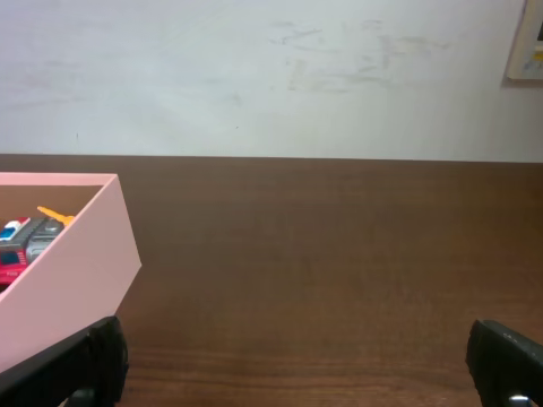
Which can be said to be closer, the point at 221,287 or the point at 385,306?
the point at 385,306

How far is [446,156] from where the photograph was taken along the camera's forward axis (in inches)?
23.74

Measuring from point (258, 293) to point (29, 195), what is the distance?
0.739 ft

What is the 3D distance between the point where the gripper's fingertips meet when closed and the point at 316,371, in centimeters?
20.2

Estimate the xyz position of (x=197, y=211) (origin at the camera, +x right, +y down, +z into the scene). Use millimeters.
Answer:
(-93, 11, 475)

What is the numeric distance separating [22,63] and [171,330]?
1.659 feet

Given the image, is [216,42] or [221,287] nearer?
[221,287]

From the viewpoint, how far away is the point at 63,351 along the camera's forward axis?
7.5cm

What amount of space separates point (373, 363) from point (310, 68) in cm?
42.5

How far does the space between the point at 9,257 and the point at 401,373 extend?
1.050 feet

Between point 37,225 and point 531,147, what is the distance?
69.2 centimetres

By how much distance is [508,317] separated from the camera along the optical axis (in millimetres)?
308

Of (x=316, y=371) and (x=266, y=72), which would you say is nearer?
(x=316, y=371)

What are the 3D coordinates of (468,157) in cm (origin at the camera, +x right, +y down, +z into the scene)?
(33.8, -7.8, 59.9)

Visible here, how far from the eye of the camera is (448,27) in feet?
1.645

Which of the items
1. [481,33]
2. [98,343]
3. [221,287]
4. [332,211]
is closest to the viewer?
[98,343]

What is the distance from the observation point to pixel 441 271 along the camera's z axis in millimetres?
363

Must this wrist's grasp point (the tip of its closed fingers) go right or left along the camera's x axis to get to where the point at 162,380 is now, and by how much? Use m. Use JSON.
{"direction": "left", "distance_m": 0.086}

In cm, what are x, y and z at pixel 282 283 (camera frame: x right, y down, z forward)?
(1.1, 7.7, 35.7)

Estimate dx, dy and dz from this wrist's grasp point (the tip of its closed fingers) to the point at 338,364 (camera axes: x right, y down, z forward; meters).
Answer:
(0.044, 0.088, 0.182)

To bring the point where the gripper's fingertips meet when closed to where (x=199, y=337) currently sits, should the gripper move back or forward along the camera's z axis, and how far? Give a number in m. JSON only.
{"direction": "forward", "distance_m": 0.210}

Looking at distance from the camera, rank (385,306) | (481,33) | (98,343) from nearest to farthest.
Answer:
(98,343), (385,306), (481,33)

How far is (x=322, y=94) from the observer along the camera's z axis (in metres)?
0.567

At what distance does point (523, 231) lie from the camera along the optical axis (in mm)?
420

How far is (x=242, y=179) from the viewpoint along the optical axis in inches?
21.83

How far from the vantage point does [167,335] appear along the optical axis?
0.308 metres

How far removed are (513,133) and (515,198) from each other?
147mm
